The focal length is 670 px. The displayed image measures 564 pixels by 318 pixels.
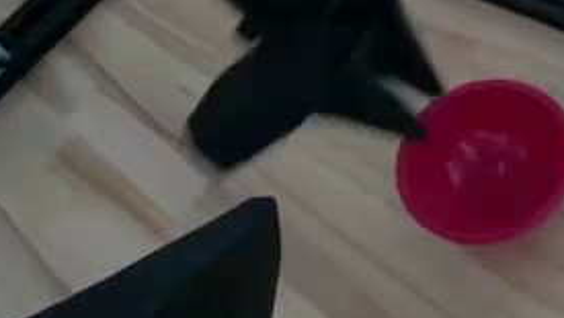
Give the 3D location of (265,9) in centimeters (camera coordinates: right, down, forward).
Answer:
(-0.6, -6.6, 29.5)

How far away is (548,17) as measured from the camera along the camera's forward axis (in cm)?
48.4

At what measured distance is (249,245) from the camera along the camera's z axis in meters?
0.094

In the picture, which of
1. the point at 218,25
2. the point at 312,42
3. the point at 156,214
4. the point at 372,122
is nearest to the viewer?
the point at 312,42

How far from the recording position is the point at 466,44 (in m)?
0.517

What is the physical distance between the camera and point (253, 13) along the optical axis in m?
0.301

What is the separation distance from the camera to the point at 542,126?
1.339 feet

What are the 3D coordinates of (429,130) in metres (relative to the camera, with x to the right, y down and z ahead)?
(0.100, -0.019, 0.444)

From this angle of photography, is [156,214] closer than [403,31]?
No

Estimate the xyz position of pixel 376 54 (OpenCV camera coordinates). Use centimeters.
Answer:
(4.9, -5.5, 34.4)

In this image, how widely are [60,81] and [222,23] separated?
0.185 m

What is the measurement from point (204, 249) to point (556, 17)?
46.2 centimetres

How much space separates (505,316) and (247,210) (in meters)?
0.344

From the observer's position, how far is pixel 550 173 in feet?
1.303

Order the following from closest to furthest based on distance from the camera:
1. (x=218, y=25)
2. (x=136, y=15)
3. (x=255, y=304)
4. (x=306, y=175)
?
(x=255, y=304) → (x=306, y=175) → (x=218, y=25) → (x=136, y=15)

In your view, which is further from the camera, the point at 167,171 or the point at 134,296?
the point at 167,171

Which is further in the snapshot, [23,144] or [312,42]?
[23,144]

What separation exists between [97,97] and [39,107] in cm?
7.1

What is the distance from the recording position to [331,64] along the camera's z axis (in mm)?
285

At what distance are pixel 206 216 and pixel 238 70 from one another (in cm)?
31.2

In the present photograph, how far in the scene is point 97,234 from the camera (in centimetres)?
60.2

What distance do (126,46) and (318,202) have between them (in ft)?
1.023

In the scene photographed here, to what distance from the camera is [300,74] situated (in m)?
0.265
